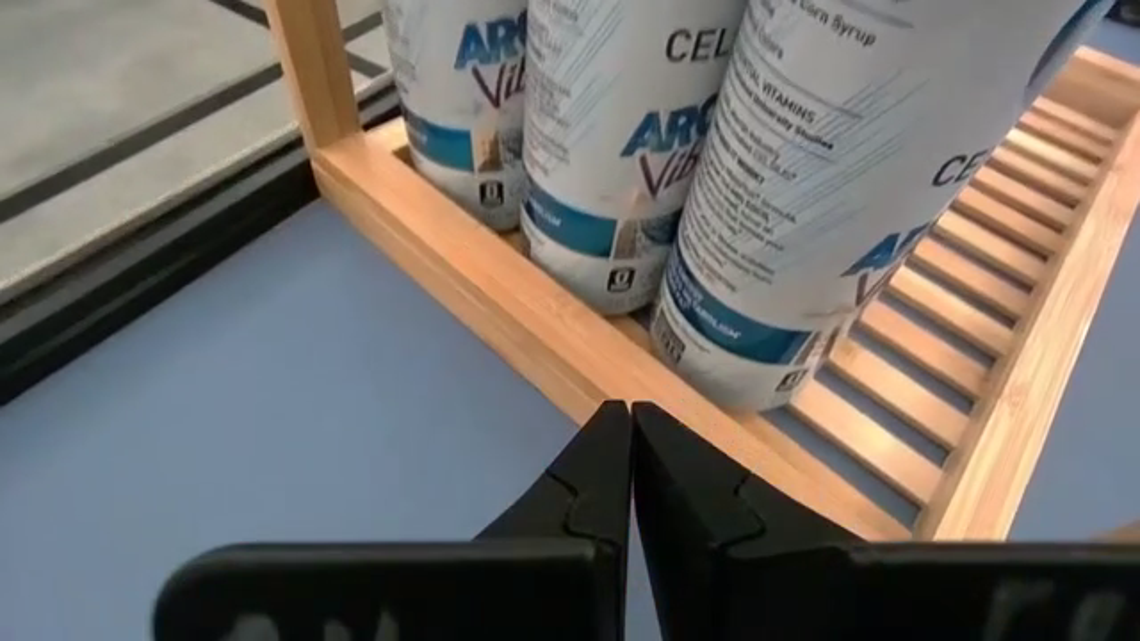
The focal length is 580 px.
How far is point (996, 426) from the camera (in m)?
0.18
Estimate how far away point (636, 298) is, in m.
0.20
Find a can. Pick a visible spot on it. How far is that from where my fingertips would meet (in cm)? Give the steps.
Where the fingertips would meet: pixel (629, 426), depth ≈ 11.0 cm
Can: pixel (880, 88), depth ≈ 9.6 cm
Ahead = object depth − fingertip depth = 9.6 − 11.0 = -1.4 cm
Right of the fingertips ≈ 4.1 cm
Down from the fingertips ≈ -5.9 cm
Distance = √(ahead² + right² + down²) = √((-1.4)² + 4.1² + (-5.9)²) = 7.3 cm
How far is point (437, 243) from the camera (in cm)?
19.2
